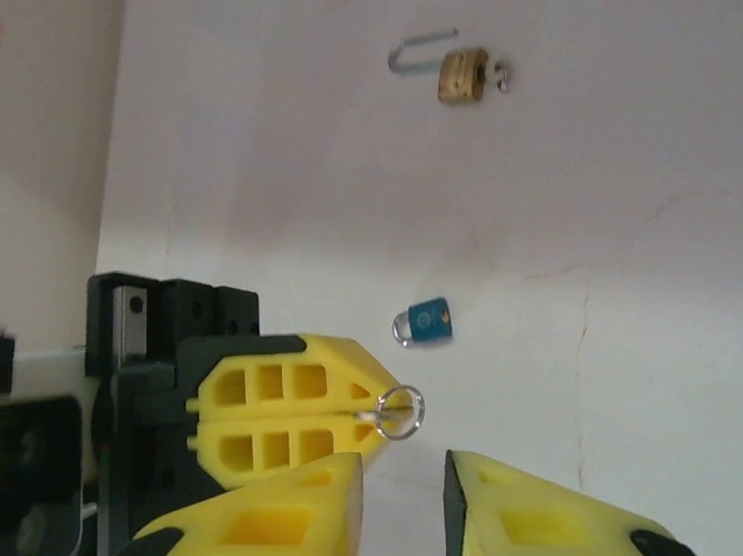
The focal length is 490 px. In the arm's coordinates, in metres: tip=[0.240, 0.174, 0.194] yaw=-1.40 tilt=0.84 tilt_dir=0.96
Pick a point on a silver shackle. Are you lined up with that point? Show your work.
Silver shackle: pixel (399, 63)
Going straight down, the gripper lands at: (638, 395)
Gap right in the picture ≈ -0.145 m
Gap up in the picture ≈ 0.219 m
Picture right, in the arm's axes = (cos(yaw), sin(yaw)) = (cos(-1.40), sin(-1.40)) = (0.170, -0.985)
Picture up, in the arm's axes = (-sin(yaw), cos(yaw)) = (0.985, 0.170)
Move = gap right × picture right + gap up × picture up = -0.145 × (0.170, -0.985) + 0.219 × (0.985, 0.170) = (0.191, 0.180) m
New position = tip + move = (0.240, 0.174) + (0.191, 0.180) = (0.431, 0.354) m
Length of the move = √(0.191² + 0.180²) = 0.262 m
Lined up (within 0.02 m)? 0.262 ≥ 0.02, so no
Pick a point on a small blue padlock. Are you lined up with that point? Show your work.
Small blue padlock: pixel (430, 322)
Going straight down, the gripper lands at: (638, 395)
Gap right in the picture ≈ -0.115 m
Gap up in the picture ≈ 0.037 m
Picture right, in the arm's axes = (cos(yaw), sin(yaw)) = (cos(-1.40), sin(-1.40)) = (0.170, -0.985)
Picture up, in the arm's axes = (-sin(yaw), cos(yaw)) = (0.985, 0.170)
Move = gap right × picture right + gap up × picture up = -0.115 × (0.170, -0.985) + 0.037 × (0.985, 0.170) = (0.017, 0.120) m
New position = tip + move = (0.240, 0.174) + (0.017, 0.120) = (0.257, 0.294) m
Length of the move = √(0.017² + 0.120²) = 0.121 m
Lined up (within 0.02 m)? 0.121 ≥ 0.02, so no
